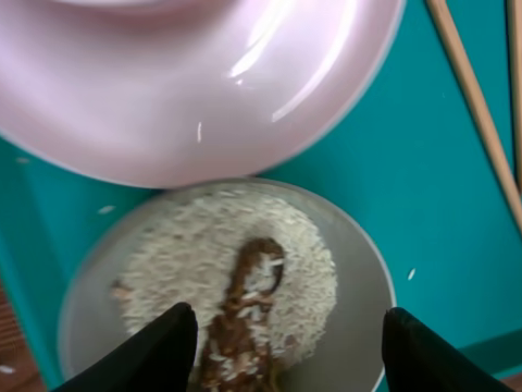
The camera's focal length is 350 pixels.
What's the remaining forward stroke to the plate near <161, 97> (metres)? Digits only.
0.077

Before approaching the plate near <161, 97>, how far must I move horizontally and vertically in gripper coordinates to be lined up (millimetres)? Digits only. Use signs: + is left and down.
+53, -45

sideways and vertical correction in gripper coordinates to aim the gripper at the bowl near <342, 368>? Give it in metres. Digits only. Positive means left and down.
-0.023, +0.064

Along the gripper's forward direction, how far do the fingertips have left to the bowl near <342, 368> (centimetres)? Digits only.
3.6

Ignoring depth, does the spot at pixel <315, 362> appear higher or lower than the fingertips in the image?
lower

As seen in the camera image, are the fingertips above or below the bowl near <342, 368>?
above

